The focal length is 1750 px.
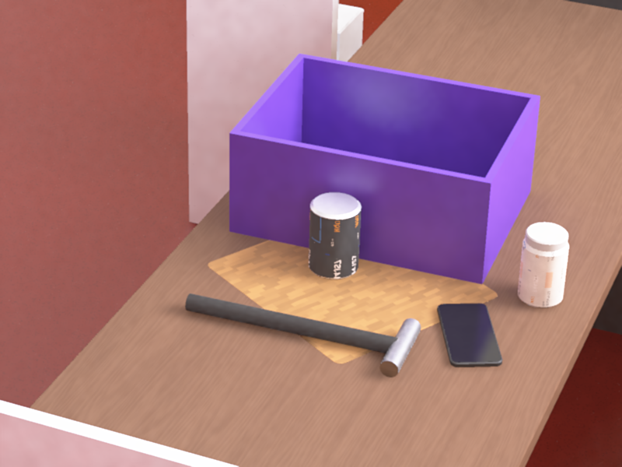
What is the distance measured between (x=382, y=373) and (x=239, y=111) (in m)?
1.676

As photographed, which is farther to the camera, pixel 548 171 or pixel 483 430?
pixel 548 171

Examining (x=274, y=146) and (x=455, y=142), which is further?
(x=455, y=142)

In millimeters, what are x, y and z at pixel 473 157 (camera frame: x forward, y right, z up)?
(2800, 260, 122)

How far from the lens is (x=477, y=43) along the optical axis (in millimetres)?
3287

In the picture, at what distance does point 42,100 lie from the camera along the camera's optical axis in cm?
469.1

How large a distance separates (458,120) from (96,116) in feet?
6.603

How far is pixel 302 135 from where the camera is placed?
2890 mm

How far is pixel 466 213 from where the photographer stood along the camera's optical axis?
99.00 inches

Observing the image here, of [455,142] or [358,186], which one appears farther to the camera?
[455,142]

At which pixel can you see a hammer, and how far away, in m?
(316, 329), 2.416 m

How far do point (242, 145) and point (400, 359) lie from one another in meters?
0.441

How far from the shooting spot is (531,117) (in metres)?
2.683

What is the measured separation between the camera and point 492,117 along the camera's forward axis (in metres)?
2.753

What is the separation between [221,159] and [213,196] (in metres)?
0.106

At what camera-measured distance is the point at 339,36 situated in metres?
4.008

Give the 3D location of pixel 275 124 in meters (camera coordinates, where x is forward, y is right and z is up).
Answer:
(2.749, -0.056, 0.171)

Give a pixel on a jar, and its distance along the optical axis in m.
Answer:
(543, 265), 2.469 m

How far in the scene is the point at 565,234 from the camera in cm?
247.5
